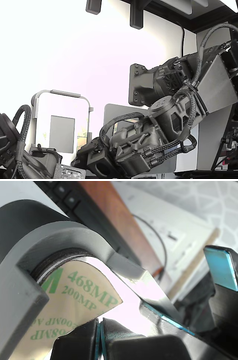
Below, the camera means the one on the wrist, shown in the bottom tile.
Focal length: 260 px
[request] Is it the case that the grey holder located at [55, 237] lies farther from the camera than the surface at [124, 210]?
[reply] No.
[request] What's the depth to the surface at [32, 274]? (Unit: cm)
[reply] 10 centimetres.
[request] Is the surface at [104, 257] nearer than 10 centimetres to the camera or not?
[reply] No.
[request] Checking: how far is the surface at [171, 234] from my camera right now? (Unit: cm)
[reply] 168 centimetres.
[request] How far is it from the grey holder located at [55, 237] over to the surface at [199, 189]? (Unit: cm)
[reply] 220 centimetres.
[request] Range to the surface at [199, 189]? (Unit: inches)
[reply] 80 inches.
